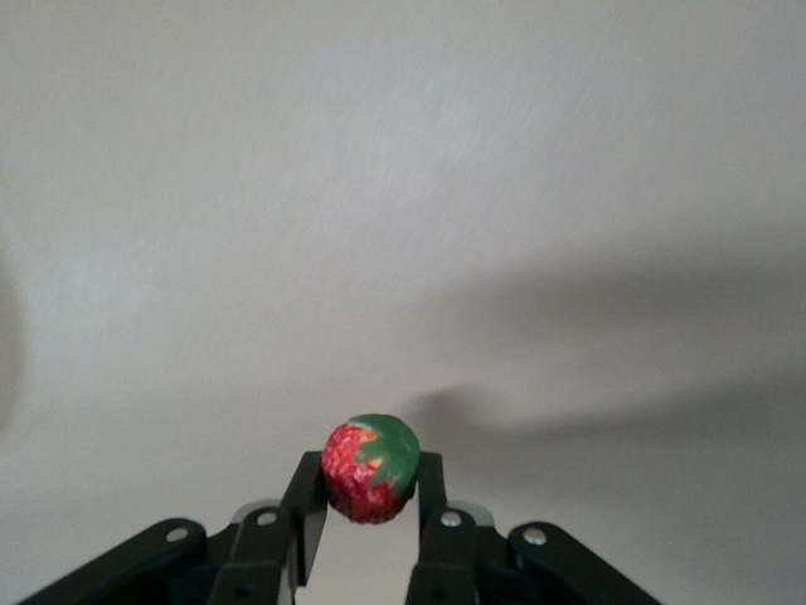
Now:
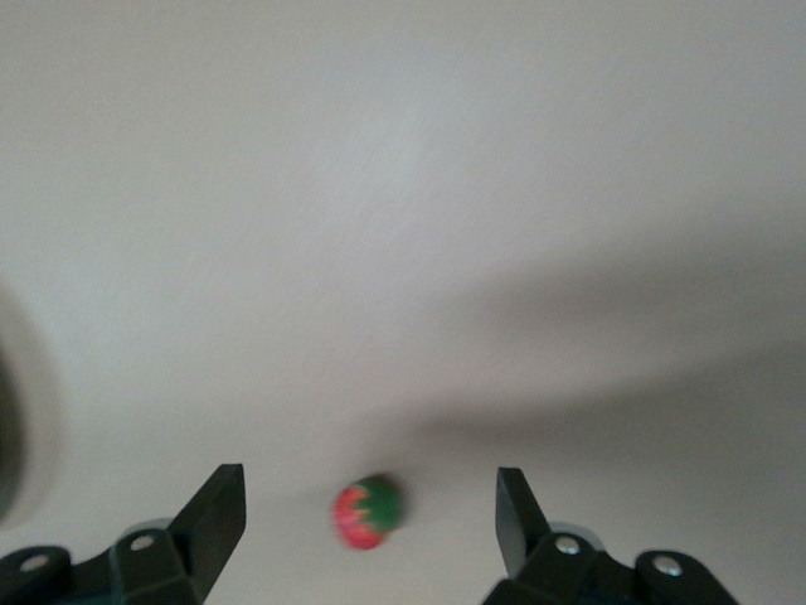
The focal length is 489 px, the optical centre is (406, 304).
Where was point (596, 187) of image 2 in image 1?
[685, 26]
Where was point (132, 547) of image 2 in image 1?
on the gripper
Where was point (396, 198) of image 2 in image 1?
[423, 52]
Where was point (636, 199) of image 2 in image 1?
[739, 41]
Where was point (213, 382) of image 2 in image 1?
[195, 290]
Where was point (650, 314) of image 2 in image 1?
[746, 196]
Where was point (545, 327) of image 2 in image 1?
[607, 214]
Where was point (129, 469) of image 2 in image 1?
[97, 395]
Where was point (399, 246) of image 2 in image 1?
[425, 114]
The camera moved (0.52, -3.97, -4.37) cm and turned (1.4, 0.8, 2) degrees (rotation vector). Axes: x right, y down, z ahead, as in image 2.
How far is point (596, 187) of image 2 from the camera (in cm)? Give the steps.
Same point in image 1: (685, 26)
Lens distortion: small
Corrected for the turn = (685, 26) rotated by (-1.4, -0.8, -2) degrees = (663, 34)
Disparity in y = 34 - 187 = -153 px
Pixels from centre = 34 - 304 = -270 px
Depth = (focal length * move down - pixels from centre * move ahead) / disparity = (489 * (-3.97) - (-270) * (-4.37)) / (-153) = (-1941.33 - 1179.9) / (-153) = -3121.23 / (-153) = 20.4 cm
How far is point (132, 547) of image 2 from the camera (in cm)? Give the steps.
Same point in image 1: it moves with the camera, so can't triangulate
Estimated depth: about 10.6 cm
